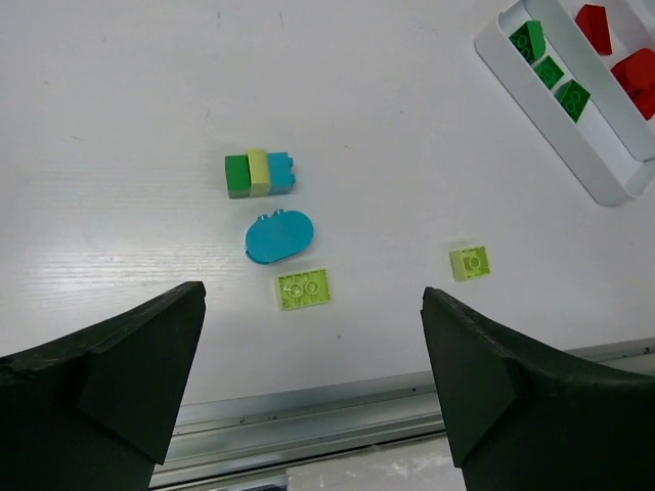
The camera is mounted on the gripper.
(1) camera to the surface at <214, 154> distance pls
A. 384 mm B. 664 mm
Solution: A.
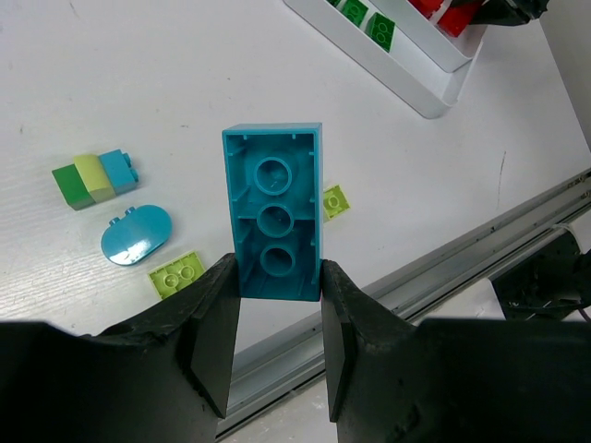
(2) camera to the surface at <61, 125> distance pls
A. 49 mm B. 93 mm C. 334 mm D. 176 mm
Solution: C.
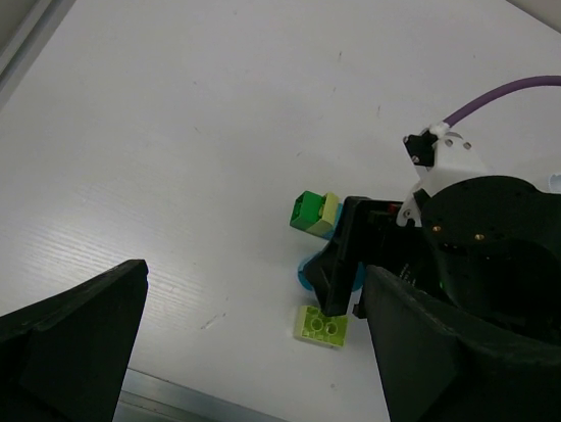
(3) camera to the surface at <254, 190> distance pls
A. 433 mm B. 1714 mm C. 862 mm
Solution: A.
